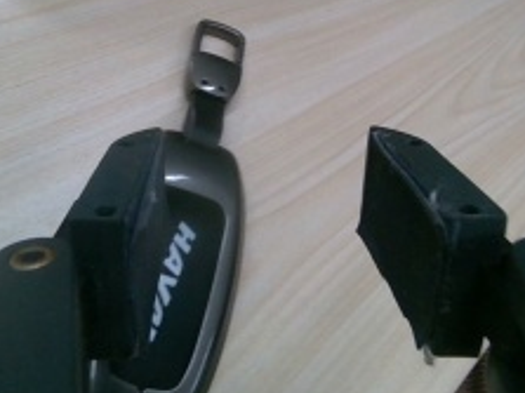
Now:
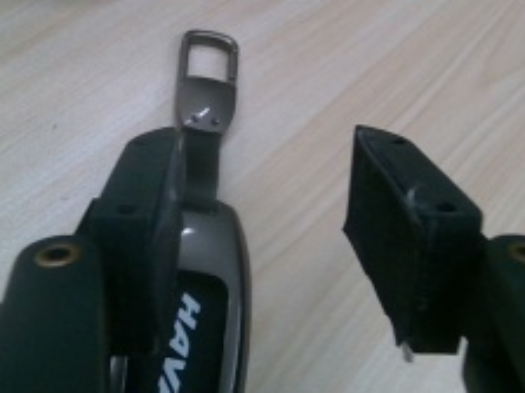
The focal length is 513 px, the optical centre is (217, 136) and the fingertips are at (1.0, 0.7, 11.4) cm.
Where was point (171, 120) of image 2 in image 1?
[181, 86]
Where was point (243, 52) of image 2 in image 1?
[248, 48]
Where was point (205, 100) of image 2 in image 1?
[215, 71]
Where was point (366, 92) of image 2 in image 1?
[352, 100]
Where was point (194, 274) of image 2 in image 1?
[194, 198]
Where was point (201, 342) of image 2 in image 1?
[194, 268]
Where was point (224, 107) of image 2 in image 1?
[230, 80]
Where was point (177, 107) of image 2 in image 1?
[188, 75]
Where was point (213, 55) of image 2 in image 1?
[222, 45]
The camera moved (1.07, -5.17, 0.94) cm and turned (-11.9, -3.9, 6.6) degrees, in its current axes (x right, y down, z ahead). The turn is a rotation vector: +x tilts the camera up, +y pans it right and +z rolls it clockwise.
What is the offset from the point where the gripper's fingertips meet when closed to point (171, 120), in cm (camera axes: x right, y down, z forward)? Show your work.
In image 1: (181, 86)
Lens distortion: small
With the camera's turn undone = (181, 86) rotated by (11.9, 3.9, -6.6) degrees = (203, -22)
Disparity in y = -22 - 120 = -142 px
Pixels from centre = -22 - 136 = -158 px
Depth = (focal length * move down - pixels from centre * move ahead) / disparity = (513 * (-5.17) - (-158) * 0.94) / (-142) = (-2652.21 - (-148.52)) / (-142) = -2503.69 / (-142) = 17.6 cm
Right of the camera = (x - centre x) * depth / focal length = (171 - 217) * 17.6 / 513 = -1.6 cm
Down from the camera = (y - centre y) * depth / focal length = (120 - 136) * 17.6 / 513 = -0.5 cm
Offset = (right, down, depth) - fingertips = (-1.6, -0.5, 17.6) - (1.0, 0.7, 11.4) = (-2.6, -1.2, 6.2) cm
Between the fingers? no
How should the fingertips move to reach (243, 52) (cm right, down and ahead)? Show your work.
In image 1: (248, 48)
Lens distortion: small
With the camera's turn undone = (248, 48) rotated by (11.9, 3.9, -6.6) degrees = (269, -74)
Disparity in y = -74 - 52 = -126 px
Pixels from centre = -74 - 136 = -210 px
Depth = (focal length * move down - pixels from centre * move ahead) / disparity = (513 * (-5.17) - (-210) * 0.94) / (-126) = (-2652.21 - (-197.4)) / (-126) = -2454.81 / (-126) = 19.5 cm
Right of the camera = (x - centre x) * depth / focal length = (243 - 217) * 19.5 / 513 = 1.0 cm
Down from the camera = (y - centre y) * depth / focal length = (52 - 136) * 19.5 / 513 = -3.2 cm
Offset = (right, down, depth) - fingertips = (1.0, -3.2, 19.5) - (1.0, 0.7, 11.4) = (0.0, -3.9, 8.1) cm
Between the fingers? no
